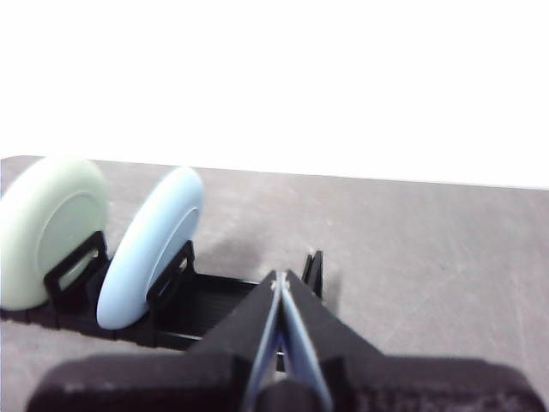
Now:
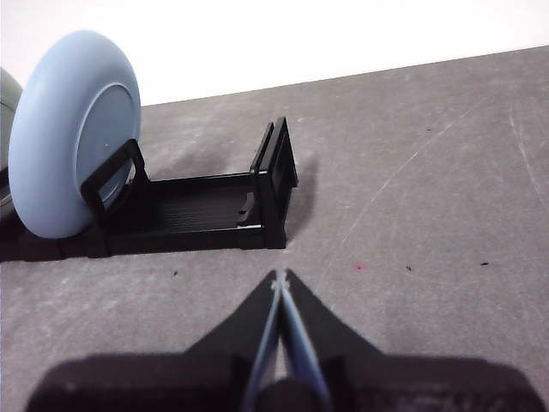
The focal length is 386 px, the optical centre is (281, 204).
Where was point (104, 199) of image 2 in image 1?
[159, 294]
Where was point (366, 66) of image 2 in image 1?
[394, 173]
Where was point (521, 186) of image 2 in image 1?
[512, 358]
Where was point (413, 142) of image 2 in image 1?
[428, 280]
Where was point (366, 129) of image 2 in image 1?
[388, 251]
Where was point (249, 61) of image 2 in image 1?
[290, 148]
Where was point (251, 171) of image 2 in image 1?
hidden
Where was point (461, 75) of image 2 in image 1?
[479, 208]
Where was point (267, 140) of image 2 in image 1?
[307, 277]
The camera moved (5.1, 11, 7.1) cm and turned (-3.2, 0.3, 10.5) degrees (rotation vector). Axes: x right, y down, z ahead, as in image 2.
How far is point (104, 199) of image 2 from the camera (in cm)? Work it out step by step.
Match in image 1: (159, 294)
Lens distortion: small
With the camera's turn undone = (159, 294) rotated by (3.2, -0.3, -10.5) degrees = (175, 292)
Shift in y = 292 - 199 = 93 px
Pixels from centre = 292 - 204 = 88 px
Depth = (focal length * move down - pixels from centre * move ahead) / shift = (386 * 11 - 88 * 7.1) / 93 = (4246 - 624.8) / 93 = 3621.2 / 93 = 38.9 cm
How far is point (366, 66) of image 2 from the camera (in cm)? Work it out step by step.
Match in image 1: (394, 173)
Lens distortion: small
With the camera's turn undone = (394, 173) rotated by (3.2, -0.3, -10.5) degrees = (383, 131)
Shift in y = 131 - 66 = 65 px
Pixels from centre = 131 - 204 = -73 px
Depth = (focal length * move down - pixels from centre * move ahead) / shift = (386 * 11 - (-73) * 7.1) / 65 = (4246 - (-518.3)) / 65 = 4764.3 / 65 = 73.3 cm
